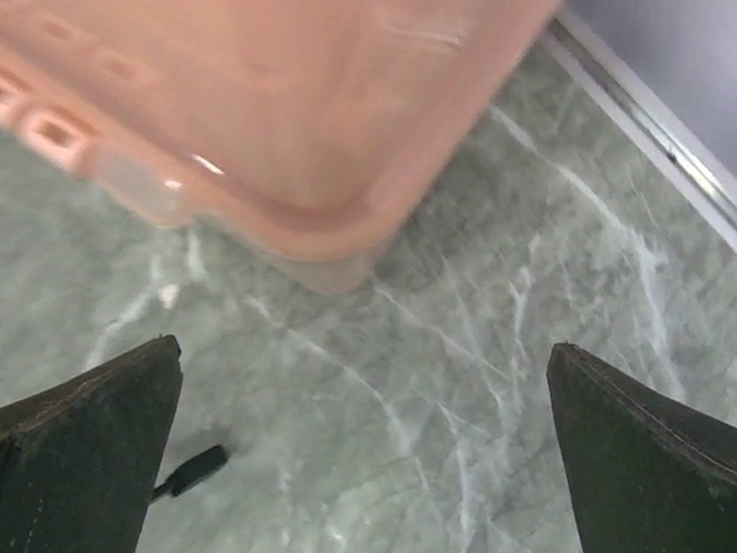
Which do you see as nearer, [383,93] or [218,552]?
[383,93]

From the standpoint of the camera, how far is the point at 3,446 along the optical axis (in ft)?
0.283

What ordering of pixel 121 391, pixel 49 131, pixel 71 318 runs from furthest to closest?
1. pixel 71 318
2. pixel 49 131
3. pixel 121 391

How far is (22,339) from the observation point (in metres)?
0.249

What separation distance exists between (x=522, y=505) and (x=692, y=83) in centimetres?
20.7

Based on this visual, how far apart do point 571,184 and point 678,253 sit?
0.172 ft

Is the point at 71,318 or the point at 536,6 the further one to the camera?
the point at 71,318

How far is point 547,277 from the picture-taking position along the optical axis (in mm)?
256

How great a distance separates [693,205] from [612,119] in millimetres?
51

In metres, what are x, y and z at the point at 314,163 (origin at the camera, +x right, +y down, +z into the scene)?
(-0.011, -0.023, 0.131)

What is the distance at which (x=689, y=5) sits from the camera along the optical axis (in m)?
0.273

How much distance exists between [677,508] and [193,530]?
18.9 cm

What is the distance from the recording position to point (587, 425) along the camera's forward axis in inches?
4.73

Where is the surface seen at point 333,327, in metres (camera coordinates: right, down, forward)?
(-0.014, 0.020, 0.250)

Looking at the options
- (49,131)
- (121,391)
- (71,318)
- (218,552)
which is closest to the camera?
(121,391)

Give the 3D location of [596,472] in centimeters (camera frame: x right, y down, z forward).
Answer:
(4.2, 3.6, 11.5)

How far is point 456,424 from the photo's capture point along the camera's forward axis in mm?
240

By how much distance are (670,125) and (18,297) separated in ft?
0.948

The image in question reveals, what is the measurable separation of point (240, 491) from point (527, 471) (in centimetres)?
10.6

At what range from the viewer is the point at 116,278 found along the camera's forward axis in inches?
10.07

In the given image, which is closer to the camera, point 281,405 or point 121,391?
point 121,391

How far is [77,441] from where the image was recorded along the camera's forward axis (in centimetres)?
10.2

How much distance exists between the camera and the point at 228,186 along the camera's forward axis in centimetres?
14.0
